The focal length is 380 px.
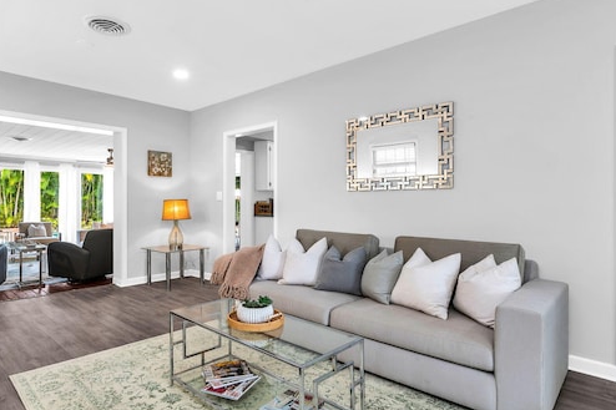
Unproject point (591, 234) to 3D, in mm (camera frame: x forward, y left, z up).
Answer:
(2668, -1830, -195)

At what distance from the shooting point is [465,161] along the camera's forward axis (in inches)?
124

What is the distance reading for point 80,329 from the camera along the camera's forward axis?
3.29 meters

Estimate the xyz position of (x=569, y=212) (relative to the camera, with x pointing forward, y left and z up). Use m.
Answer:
(2.74, -1.74, -0.05)

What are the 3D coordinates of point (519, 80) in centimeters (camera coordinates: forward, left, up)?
(292, -151, 90)

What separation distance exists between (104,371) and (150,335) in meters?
0.70

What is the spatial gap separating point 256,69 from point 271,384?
3.09m

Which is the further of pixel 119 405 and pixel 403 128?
pixel 403 128

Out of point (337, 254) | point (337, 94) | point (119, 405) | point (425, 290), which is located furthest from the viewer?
point (337, 94)

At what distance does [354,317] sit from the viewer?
2.60 meters

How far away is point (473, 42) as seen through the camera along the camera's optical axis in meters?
3.12

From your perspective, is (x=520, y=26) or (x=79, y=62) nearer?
(x=520, y=26)

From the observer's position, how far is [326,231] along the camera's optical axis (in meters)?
3.89

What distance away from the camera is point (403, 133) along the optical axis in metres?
3.46

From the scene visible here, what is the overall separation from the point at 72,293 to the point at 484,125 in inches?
191

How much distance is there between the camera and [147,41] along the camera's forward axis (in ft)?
10.7

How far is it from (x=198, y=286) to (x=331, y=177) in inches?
95.3

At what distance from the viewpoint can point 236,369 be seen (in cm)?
222

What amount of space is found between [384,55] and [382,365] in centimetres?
266

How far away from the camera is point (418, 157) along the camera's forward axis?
3372 mm

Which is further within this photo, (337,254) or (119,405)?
(337,254)

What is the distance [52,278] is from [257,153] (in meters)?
3.84

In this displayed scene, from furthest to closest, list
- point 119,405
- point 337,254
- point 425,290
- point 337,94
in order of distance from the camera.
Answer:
point 337,94 → point 337,254 → point 425,290 → point 119,405
